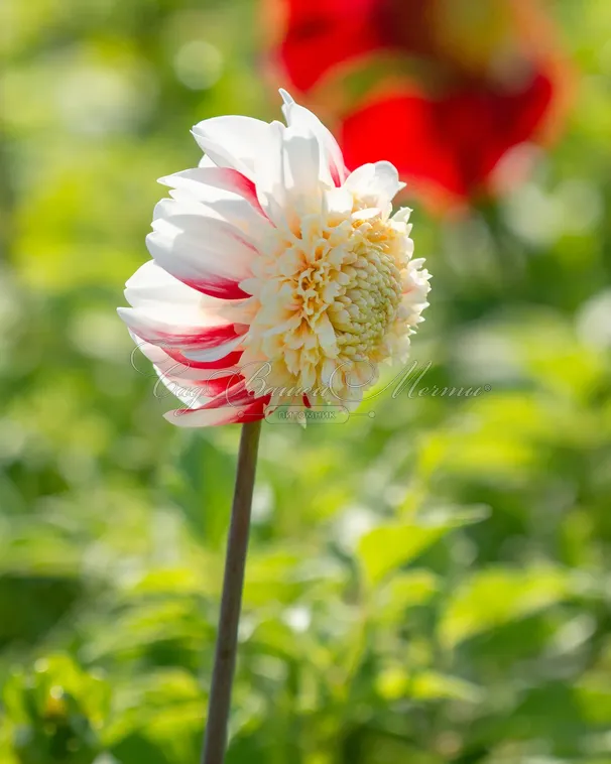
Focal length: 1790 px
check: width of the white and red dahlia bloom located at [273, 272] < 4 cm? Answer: no
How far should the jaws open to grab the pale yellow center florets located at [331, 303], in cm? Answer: Around 5.7 cm, I'd say.
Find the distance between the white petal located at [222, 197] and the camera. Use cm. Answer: About 48.2 cm from the camera.
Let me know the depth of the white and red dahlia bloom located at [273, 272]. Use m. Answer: About 0.486 m.
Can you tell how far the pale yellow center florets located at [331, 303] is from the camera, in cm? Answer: Roughly 49.1 cm.
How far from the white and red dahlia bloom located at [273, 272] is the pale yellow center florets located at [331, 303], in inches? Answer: Close to 0.7 in.
